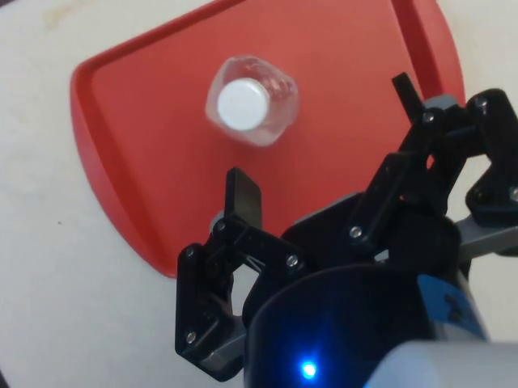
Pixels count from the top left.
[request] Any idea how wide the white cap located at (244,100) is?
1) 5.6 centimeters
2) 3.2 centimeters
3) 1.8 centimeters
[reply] 2
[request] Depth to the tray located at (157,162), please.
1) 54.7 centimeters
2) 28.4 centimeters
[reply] 1
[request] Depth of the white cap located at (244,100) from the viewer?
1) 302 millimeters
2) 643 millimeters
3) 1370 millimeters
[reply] 1
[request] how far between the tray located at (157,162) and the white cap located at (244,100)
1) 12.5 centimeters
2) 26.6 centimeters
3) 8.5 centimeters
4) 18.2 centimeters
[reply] 2
